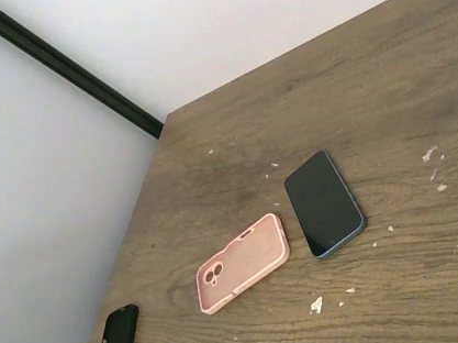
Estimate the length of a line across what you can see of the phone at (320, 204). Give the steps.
True size ≈ 7.3 cm
Endpoints: (297, 217), (349, 190)
Size in the image = sqrt((349 - 297)^2 + (217 - 190)^2) = 59 px
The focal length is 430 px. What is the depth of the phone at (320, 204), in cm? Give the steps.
Distance = focal length * true size / size in the image = 430 * 7.3 / 59 = 53.2 cm
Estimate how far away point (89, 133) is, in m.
0.885
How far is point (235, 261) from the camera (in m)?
0.572
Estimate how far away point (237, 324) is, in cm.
52.6
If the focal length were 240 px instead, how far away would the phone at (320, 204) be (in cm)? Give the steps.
Distance = focal length * true size / size in the image = 240 * 7.3 / 59 = 29.7 cm
